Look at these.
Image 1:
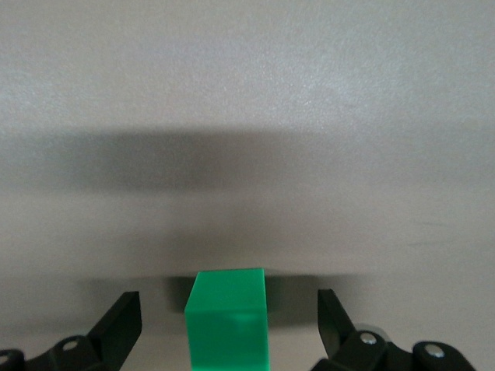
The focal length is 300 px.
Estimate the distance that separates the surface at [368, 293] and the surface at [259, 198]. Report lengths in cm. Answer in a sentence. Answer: Measured point to point, the surface at [368, 293] and the surface at [259, 198] are 7.9 cm apart.
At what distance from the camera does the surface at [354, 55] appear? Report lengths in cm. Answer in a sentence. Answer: The camera is separated from the surface at [354, 55] by 13.4 cm.
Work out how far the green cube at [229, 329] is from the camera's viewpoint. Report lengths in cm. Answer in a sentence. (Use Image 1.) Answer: Relative to the camera, the green cube at [229, 329] sits at a depth of 12.9 cm.
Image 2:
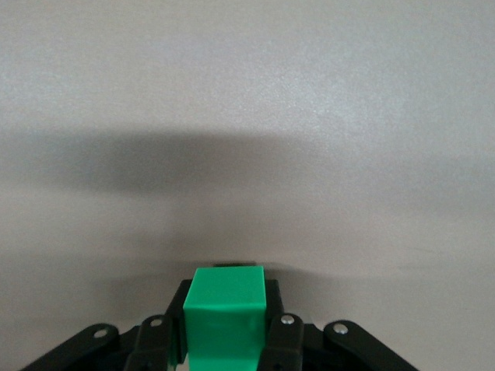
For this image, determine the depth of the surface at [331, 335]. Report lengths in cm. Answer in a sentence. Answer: Along the camera's viewing axis, the surface at [331, 335] is 10.5 cm out.
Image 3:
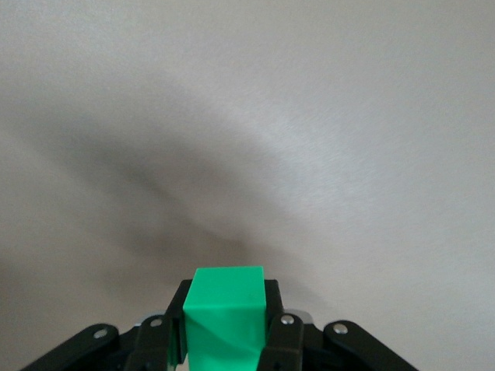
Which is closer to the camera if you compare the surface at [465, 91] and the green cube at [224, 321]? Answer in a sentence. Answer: Between the surface at [465, 91] and the green cube at [224, 321], the one closer to the camera is the green cube at [224, 321].
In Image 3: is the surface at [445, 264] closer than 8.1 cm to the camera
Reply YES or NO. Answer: NO
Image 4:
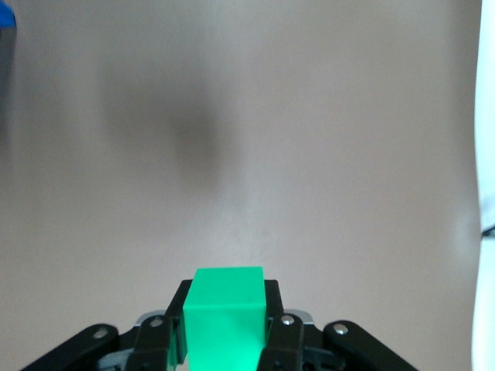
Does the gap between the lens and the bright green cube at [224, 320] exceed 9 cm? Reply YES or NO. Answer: YES
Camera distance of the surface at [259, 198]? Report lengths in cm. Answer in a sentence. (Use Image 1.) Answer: The surface at [259, 198] is at a depth of 14.8 cm.
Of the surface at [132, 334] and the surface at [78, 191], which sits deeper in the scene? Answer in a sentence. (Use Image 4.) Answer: Between the surface at [132, 334] and the surface at [78, 191], the greater distance from the camera belongs to the surface at [78, 191].
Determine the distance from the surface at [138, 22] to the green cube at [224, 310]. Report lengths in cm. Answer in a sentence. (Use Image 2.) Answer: In the real scene, the surface at [138, 22] and the green cube at [224, 310] are separated by 13.7 cm, point to point.
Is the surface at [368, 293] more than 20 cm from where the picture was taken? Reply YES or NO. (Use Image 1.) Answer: NO
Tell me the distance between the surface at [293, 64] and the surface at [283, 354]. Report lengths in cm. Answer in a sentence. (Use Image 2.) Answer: The actual distance between the surface at [293, 64] and the surface at [283, 354] is close to 12.2 cm.
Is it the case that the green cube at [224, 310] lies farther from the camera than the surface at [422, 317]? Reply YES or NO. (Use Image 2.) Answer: NO
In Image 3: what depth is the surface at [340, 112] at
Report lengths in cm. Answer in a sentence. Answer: From the lens, the surface at [340, 112] is about 18.8 cm away.
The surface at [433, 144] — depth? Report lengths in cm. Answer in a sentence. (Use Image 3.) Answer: The range from the camera to the surface at [433, 144] is 19.0 cm.
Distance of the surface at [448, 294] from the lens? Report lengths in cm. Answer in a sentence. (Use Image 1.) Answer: The z-distance from the camera to the surface at [448, 294] is 15.9 cm.
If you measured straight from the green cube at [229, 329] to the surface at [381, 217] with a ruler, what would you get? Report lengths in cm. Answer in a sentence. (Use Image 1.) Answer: Going straight from the green cube at [229, 329] to the surface at [381, 217] covers 9.0 cm.
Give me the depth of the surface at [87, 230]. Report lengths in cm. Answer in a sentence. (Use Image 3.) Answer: The camera is separated from the surface at [87, 230] by 19.5 cm.
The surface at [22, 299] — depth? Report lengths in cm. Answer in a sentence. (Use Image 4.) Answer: Relative to the camera, the surface at [22, 299] sits at a depth of 33.6 cm.
